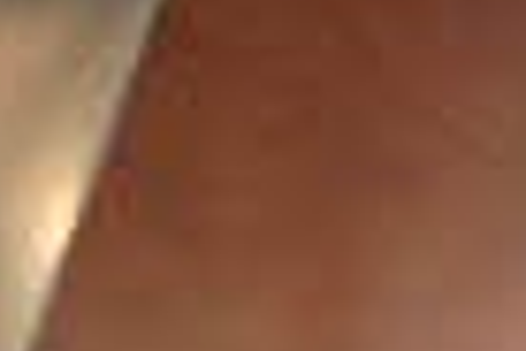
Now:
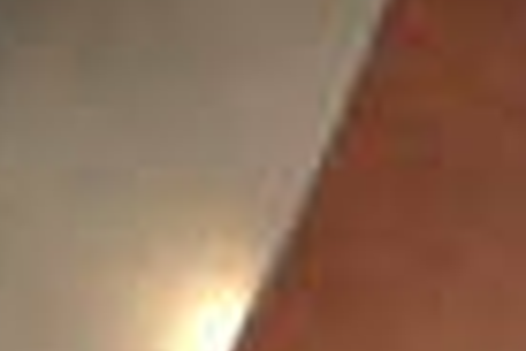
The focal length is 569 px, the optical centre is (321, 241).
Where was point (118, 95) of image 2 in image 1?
out of view
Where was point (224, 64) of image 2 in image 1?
out of view
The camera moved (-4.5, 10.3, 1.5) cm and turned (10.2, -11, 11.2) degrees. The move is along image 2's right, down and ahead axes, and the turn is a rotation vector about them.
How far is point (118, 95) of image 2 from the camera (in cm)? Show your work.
Same point in image 1: out of view, so can't triangulate
Depth by eye ≈ 7.8 cm
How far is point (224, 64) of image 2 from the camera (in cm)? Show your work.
Same point in image 1: out of view, so can't triangulate
Depth by eye ≈ 8.2 cm
